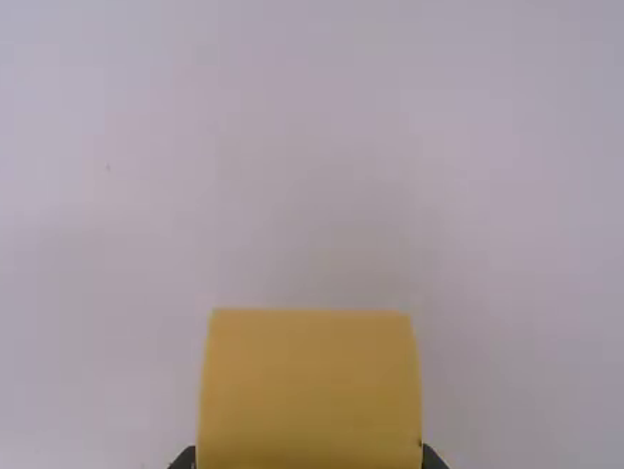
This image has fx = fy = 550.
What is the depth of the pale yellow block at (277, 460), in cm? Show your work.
Real size ≈ 3.2 cm
Edges: (197, 460), (420, 460)
Size in pixels = 420 − 197 = 223 px
Distance = focal length × real size / size in pixels = 550 × 3.2 / 223 = 7.9 cm
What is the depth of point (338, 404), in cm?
8.0
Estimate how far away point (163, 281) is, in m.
0.188
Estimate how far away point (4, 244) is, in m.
0.195
